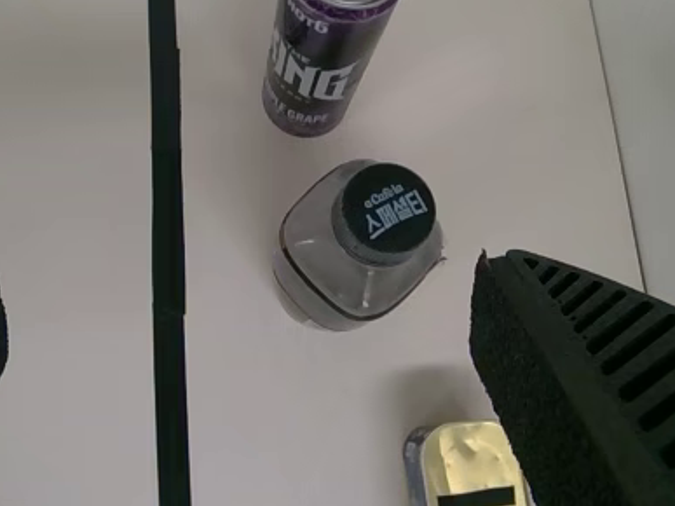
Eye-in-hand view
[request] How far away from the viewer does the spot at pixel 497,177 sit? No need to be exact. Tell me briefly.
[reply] Its depth is about 47 cm.
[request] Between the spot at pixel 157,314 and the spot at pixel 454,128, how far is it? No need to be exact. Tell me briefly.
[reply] About 23 cm.
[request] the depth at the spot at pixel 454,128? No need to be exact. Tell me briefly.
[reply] Around 47 cm.
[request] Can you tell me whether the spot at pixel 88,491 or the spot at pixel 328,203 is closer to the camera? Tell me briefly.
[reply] Closer: the spot at pixel 328,203
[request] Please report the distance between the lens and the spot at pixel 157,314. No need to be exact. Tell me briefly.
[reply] Close to 41 cm.
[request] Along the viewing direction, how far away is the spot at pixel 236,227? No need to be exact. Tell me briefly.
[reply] Maybe 43 cm.
